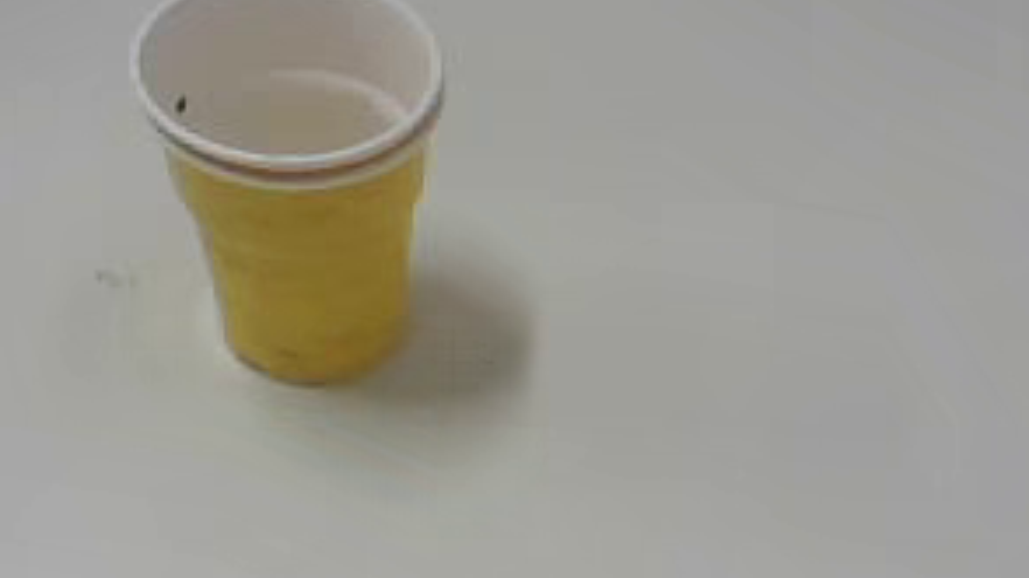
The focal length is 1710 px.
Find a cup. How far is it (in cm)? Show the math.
Pixel: (295, 176)
Edge pixels: (191, 211), (436, 126)
Apparent span = √((436 − 191)² + (211 − 126)²) = 259 px
Real span ≈ 6.0 cm
Distance = focal length × real span ÷ apparent span = 1710 × 6.0 ÷ 259 = 39.6 cm
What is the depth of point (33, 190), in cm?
47.6
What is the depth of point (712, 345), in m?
0.459
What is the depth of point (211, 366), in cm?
44.1
